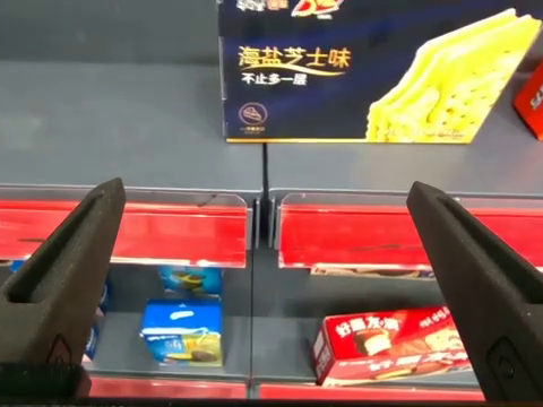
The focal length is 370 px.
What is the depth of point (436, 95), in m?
0.209
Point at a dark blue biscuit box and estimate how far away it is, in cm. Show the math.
Pixel: (182, 321)
Edges: (141, 332), (221, 332)
Apparent span = 221 - 141 = 80 px
Actual span ≈ 9.5 cm
Distance from the camera = focal length · actual span / apparent span = 370 · 9.5 / 80 = 43.9 cm
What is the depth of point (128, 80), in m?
0.304
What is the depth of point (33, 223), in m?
0.228
